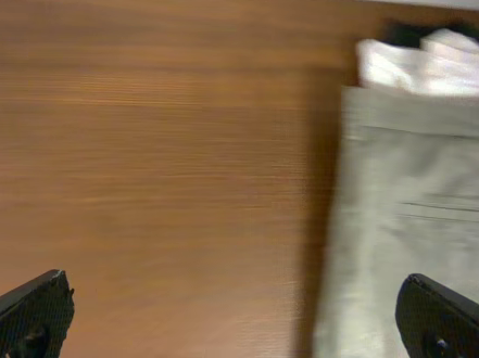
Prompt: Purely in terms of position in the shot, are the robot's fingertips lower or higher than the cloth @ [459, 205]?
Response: lower

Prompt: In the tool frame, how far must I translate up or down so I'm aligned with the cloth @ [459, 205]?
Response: 10.3 cm down

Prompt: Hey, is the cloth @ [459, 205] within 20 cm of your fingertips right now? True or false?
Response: false

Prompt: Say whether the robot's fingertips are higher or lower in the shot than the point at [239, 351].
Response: higher

